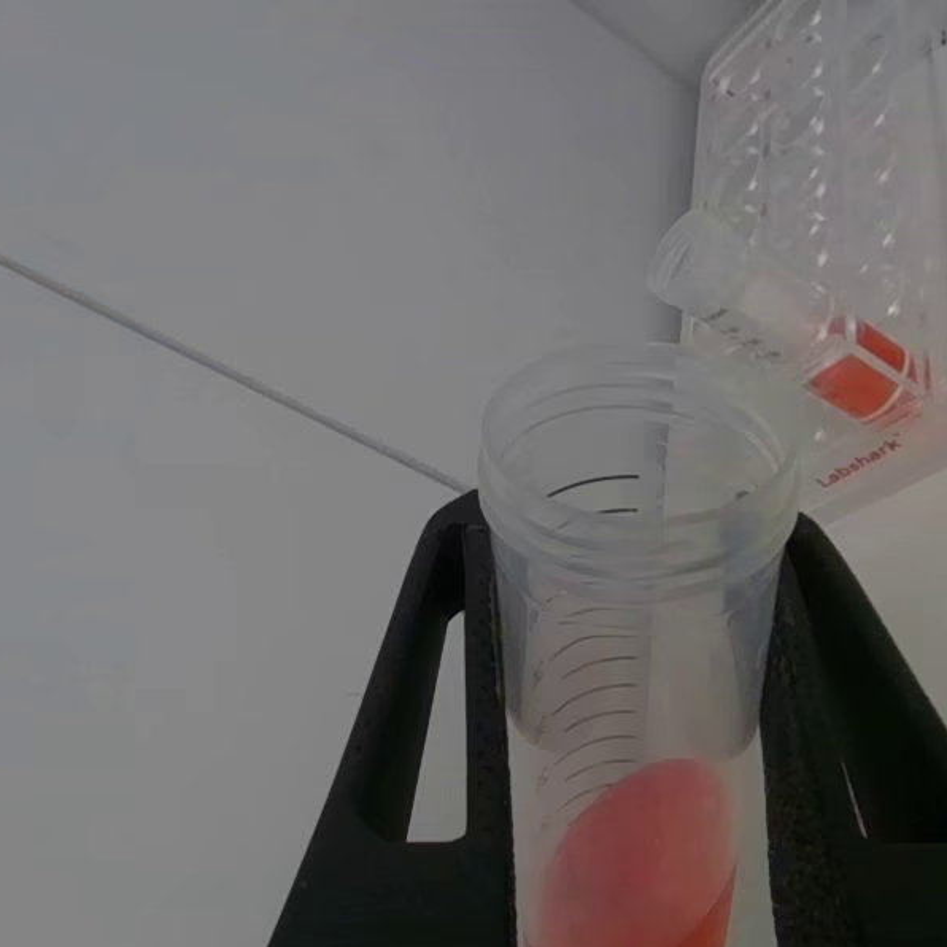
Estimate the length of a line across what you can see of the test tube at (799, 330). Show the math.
Real size ≈ 10.3 cm
Edges: (661, 241), (912, 403)
Size in pixels = √((912 − 661)² + (403 − 241)²) = 299 px
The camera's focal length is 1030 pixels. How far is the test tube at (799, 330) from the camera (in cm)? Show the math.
Depth = focal length × real size / size in pixels = 1030 × 10.3 / 299 = 35.5 cm
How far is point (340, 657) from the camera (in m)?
0.39
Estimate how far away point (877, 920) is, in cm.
7.0
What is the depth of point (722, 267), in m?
0.33
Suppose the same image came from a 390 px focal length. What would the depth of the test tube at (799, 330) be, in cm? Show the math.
Depth = focal length × real size / size in pixels = 390 × 10.3 / 299 = 13.4 cm
